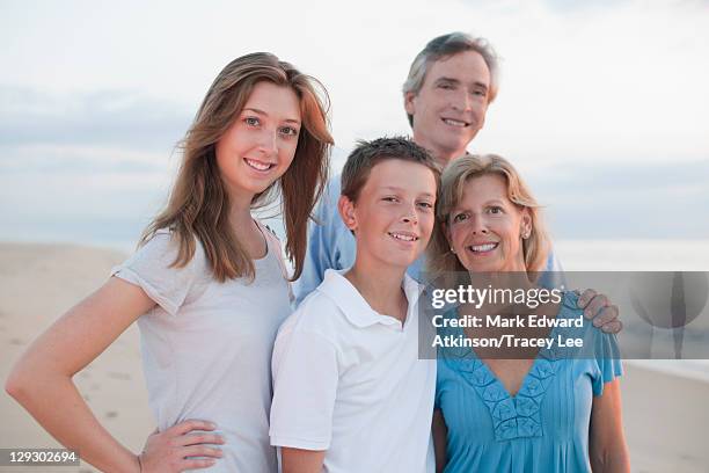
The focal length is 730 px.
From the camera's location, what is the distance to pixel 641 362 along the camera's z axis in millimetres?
9617

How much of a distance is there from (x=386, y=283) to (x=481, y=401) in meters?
0.49

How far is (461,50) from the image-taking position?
380 centimetres

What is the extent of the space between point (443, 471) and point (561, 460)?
1.26 feet

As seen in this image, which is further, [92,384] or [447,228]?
[92,384]

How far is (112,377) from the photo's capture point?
880 centimetres

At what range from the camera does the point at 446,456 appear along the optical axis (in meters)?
2.46

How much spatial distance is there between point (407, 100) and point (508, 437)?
2.23 meters

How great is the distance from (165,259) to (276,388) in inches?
19.6

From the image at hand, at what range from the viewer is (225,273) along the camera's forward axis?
2232mm

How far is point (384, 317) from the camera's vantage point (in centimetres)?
228

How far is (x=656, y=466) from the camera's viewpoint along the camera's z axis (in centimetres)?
648

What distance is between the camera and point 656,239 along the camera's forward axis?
61.4ft

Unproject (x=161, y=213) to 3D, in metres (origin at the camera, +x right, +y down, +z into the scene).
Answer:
(-0.62, -0.07, 2.35)

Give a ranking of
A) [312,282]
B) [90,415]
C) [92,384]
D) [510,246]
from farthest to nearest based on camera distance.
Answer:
1. [92,384]
2. [312,282]
3. [510,246]
4. [90,415]

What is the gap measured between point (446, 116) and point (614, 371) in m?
1.75

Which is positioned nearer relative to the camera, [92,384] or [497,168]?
[497,168]

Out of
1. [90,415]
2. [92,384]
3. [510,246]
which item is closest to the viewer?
[90,415]

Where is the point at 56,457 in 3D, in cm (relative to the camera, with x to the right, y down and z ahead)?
(-233, 173, 573)

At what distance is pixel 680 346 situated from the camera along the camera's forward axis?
10688mm

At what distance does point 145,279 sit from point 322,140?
33.5 inches

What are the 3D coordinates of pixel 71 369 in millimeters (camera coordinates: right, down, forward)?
(-805, 377, 2082)

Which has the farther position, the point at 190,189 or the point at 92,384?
the point at 92,384
